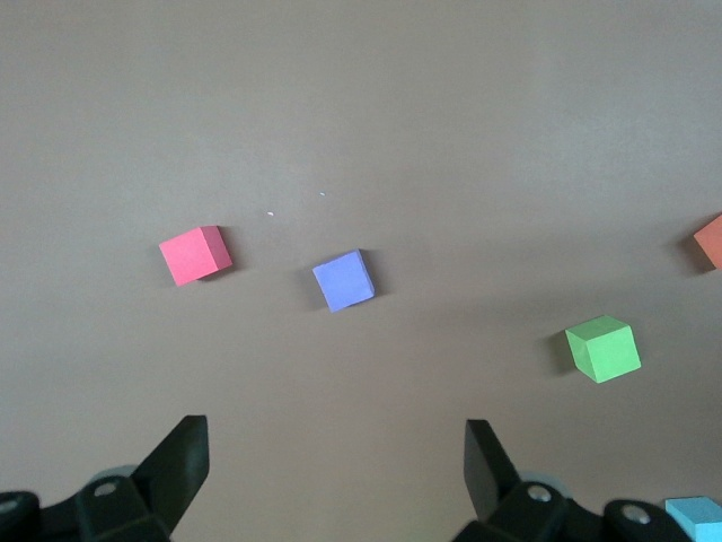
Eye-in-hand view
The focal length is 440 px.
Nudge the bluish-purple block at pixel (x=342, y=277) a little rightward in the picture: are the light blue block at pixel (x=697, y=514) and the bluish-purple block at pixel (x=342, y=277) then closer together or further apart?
closer together

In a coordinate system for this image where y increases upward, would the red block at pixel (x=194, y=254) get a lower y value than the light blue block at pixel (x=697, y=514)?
no

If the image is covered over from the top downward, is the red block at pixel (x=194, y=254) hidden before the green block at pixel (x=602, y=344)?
yes

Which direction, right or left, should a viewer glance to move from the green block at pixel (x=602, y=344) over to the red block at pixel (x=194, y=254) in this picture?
left

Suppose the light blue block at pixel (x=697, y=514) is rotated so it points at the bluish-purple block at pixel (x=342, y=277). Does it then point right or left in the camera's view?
left

